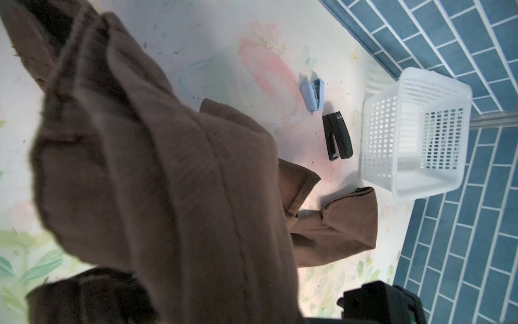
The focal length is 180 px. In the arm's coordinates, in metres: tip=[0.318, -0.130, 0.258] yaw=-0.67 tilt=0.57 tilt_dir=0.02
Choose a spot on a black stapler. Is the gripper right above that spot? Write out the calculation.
Black stapler: at (337, 135)
Where the gripper would land: (186, 192)
Offset right in the picture ≈ 0.323 m
Offset up in the picture ≈ 0.099 m
Picture right, in the arm's axes = (cos(yaw), sin(yaw)) = (cos(-0.67), sin(-0.67)) = (0.784, -0.621)
Picture up, in the arm's axes = (-sin(yaw), cos(yaw)) = (0.621, 0.784)
Move = offset right × picture right + offset up × picture up = 0.323 × (0.784, -0.621) + 0.099 × (0.621, 0.784) = (0.315, -0.123) m
Target = tip + move = (0.318, -0.130) + (0.315, -0.123) = (0.633, -0.253) m
Distance to move = √(0.315² + (-0.123)²) = 0.338 m
Lined up (within 0.02 m)? 0.338 ≥ 0.02, so no
